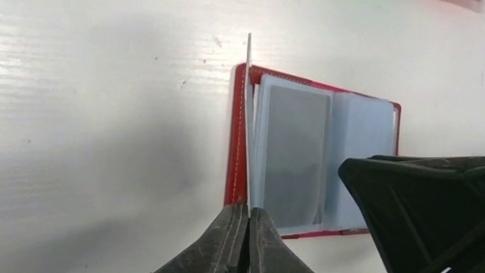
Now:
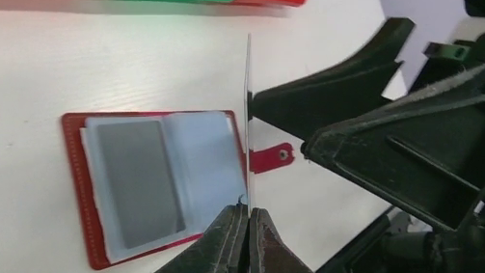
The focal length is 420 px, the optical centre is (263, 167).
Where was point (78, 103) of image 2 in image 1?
[258, 55]
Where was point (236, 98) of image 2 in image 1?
[407, 92]
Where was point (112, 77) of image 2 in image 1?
[296, 35]
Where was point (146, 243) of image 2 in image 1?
[281, 228]
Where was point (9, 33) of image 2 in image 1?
out of view
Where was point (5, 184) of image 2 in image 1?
[168, 126]
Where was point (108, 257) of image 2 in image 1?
hidden
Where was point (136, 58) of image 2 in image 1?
[324, 19]
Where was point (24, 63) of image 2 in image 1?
out of view
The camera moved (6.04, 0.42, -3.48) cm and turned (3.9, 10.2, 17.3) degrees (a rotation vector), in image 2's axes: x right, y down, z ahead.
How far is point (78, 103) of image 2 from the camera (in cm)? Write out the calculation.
Match in image 1: (258, 55)
Lens distortion: small
Corrected for the turn = (258, 55) rotated by (-3.9, -10.2, -17.3) degrees = (155, 100)
Disparity in x = 155 − 78 = 77 px
Pixels from centre = 155 − 263 = -108 px
Depth = (focal length × move right − pixels from centre × move ahead) / disparity = (420 × 6.04 − (-108) × (-3.48)) / 77 = (2536.8 − 375.84) / 77 = 2160.96 / 77 = 28.1 cm
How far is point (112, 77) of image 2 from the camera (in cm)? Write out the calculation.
Match in image 1: (296, 35)
Lens distortion: small
Corrected for the turn = (296, 35) rotated by (-3.9, -10.2, -17.3) degrees = (186, 72)
Disparity in x = 186 − 112 = 74 px
Pixels from centre = 186 − 263 = -77 px
Depth = (focal length × move right − pixels from centre × move ahead) / disparity = (420 × 6.04 − (-77) × (-3.48)) / 74 = (2536.8 − 267.96) / 74 = 2268.84 / 74 = 30.7 cm
